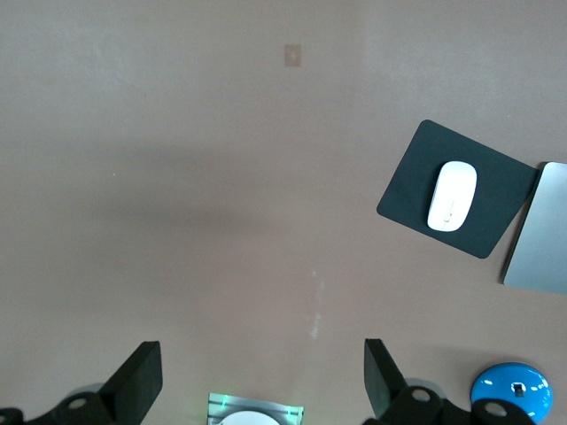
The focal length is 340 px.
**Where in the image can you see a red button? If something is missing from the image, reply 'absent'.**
absent

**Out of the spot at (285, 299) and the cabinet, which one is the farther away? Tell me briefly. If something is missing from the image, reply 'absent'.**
absent

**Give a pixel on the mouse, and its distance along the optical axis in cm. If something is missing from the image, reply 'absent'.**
(451, 195), 52.2cm

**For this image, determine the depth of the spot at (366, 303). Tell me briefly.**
Maybe 61.1cm.

